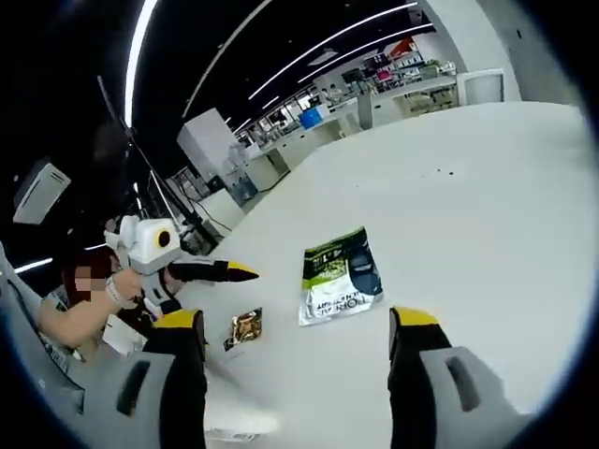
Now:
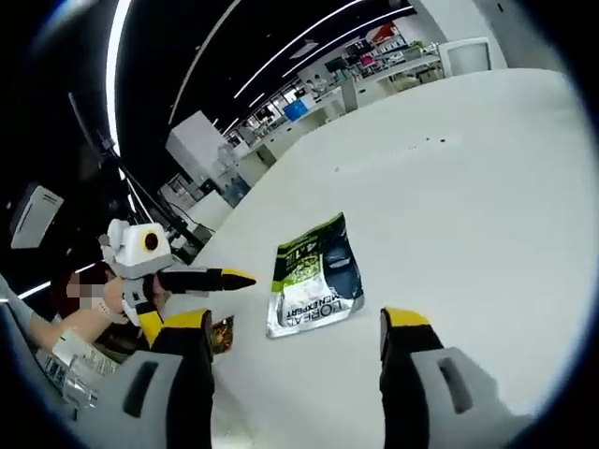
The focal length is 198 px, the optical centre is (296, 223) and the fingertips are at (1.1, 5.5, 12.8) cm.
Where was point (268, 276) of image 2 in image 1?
[297, 275]
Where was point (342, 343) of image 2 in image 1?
[364, 332]
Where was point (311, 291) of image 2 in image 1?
[339, 288]
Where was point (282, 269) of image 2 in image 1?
[310, 270]
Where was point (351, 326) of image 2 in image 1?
[372, 316]
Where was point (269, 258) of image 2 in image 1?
[297, 260]
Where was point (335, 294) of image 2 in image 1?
[359, 291]
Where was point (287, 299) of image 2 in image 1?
[317, 294]
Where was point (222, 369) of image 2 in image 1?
[250, 356]
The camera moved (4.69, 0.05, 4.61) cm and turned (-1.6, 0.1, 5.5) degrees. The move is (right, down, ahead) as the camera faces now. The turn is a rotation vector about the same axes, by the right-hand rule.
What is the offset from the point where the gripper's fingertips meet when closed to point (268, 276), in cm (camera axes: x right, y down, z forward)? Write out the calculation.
In image 1: (297, 275)
Lens distortion: small
With the camera's turn undone = (297, 275) rotated by (1.6, -0.1, -5.5) degrees = (301, 269)
Parallax in x = 301 - 268 = 33 px
Pixels from centre = 301 - 296 = 5 px
Depth = (focal length * move right - pixels from centre * move ahead) / parallax = (198 * 4.69 - 5 * 4.61) / 33 = (928.62 - 23.05) / 33 = 905.57 / 33 = 27.4 cm
Right of the camera ≈ -4.1 cm
Down from the camera ≈ 7.5 cm
Offset = (right, down, depth) - fingertips = (-4.1, 7.5, 27.4) - (1.1, 5.5, 12.8) = (-5.2, 2.0, 14.6) cm
Is that point where the fingertips would close? no
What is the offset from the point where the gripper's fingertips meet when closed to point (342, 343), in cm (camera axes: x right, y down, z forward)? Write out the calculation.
In image 1: (364, 332)
Lens distortion: too large to triangulate
Depth by eye ≈ 13.9 cm
Right of the camera ≈ 3.8 cm
Down from the camera ≈ 10.0 cm
Offset = (right, down, depth) - fingertips = (3.8, 10.0, 13.9) - (1.1, 5.5, 12.8) = (2.7, 4.5, 1.1) cm
Is that point where the fingertips would close? no
